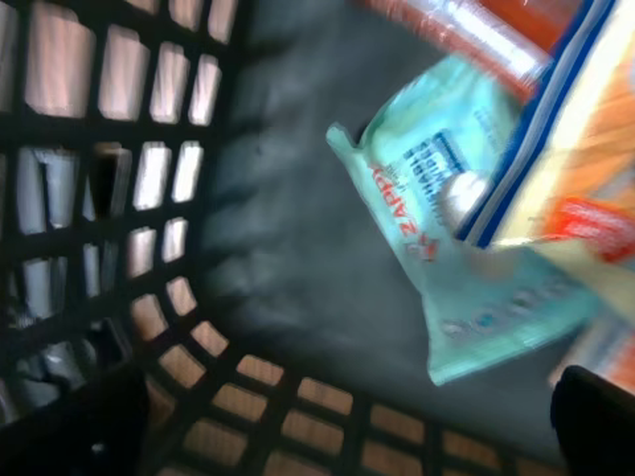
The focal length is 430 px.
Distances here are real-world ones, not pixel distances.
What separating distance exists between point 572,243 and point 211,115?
0.154m

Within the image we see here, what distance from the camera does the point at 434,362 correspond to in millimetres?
184

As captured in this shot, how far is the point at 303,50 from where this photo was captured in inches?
7.36

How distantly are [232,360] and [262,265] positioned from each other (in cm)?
5.0

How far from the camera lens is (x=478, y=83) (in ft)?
0.514

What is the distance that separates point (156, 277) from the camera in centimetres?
19.8

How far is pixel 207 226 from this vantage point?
215 millimetres

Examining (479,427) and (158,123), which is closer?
(158,123)

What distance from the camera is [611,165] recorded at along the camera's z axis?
12.4cm

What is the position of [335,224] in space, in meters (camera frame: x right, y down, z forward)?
(0.009, -0.007, 0.202)

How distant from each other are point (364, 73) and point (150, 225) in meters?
0.112

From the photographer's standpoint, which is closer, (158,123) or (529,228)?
(529,228)

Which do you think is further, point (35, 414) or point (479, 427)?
point (479, 427)

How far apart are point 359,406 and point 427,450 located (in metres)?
0.038

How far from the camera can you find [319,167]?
197mm

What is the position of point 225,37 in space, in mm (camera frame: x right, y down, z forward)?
(-39, -86, 186)

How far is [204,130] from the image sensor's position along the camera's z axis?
0.195 meters
